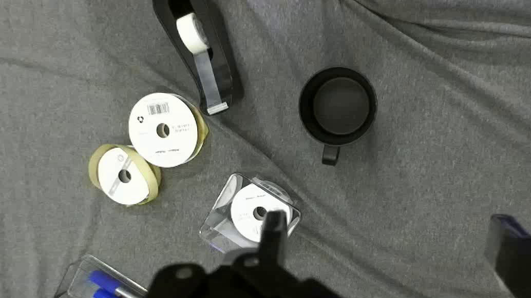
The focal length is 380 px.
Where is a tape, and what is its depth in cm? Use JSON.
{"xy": [122, 175], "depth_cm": 53.6}
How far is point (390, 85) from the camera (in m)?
0.469
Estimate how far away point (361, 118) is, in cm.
47.1
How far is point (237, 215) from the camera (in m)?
0.513
